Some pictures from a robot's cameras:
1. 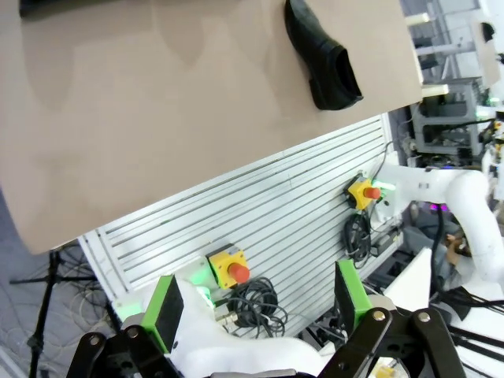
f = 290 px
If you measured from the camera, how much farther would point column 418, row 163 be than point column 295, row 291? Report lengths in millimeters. 1715 mm.
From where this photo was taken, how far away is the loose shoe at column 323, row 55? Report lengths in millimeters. 503 mm.
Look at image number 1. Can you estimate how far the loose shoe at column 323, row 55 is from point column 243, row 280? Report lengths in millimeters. 495 mm.
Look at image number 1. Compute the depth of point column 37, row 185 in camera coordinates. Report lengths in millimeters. 334 mm.
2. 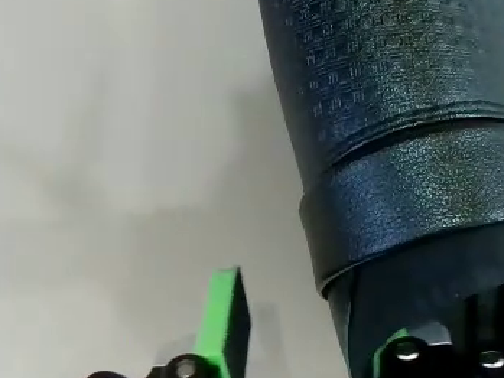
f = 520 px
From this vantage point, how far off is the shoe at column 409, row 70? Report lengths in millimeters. 110 mm.
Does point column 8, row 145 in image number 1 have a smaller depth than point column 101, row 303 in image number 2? No.
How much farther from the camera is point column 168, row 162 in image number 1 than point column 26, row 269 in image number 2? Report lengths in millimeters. 230 mm.
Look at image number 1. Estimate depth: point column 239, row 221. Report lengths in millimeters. 692 mm.
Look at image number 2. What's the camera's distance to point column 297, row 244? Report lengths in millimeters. 205 mm.
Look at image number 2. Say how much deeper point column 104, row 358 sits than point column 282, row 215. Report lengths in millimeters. 31 mm.
